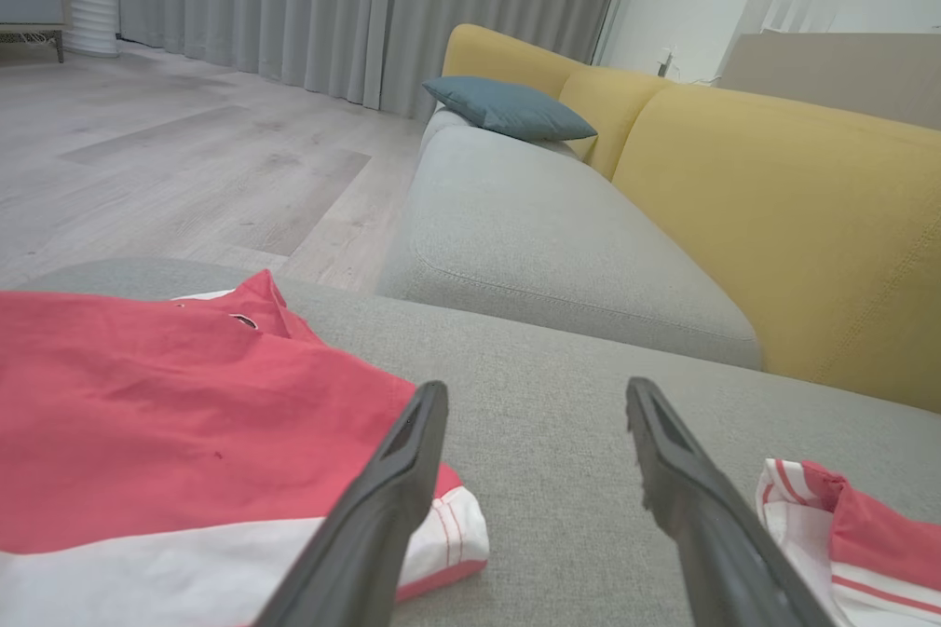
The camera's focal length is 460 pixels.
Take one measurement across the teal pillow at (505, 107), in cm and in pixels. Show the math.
Real size ≈ 65.1 cm
Edge pixels: (424, 83), (596, 134)
Apparent size = √((596 − 424)² + (134 − 83)²) = 179 px
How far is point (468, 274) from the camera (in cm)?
54.8
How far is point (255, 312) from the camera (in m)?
0.266
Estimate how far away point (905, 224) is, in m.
0.561
